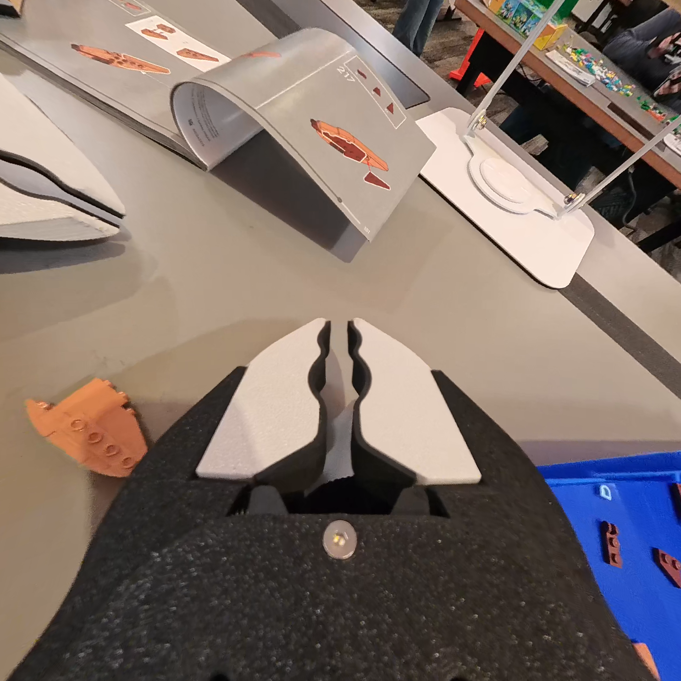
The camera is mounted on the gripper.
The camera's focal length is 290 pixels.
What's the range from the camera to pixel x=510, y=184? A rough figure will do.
About 12 inches.
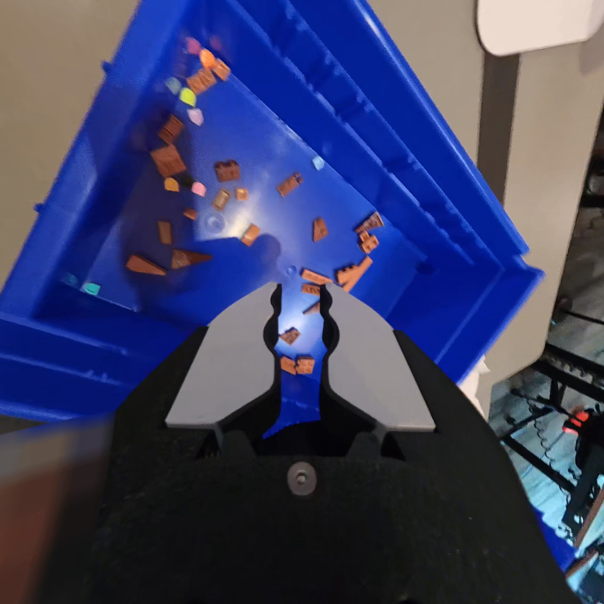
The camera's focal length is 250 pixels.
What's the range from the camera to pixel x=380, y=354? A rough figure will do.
About 3 inches.
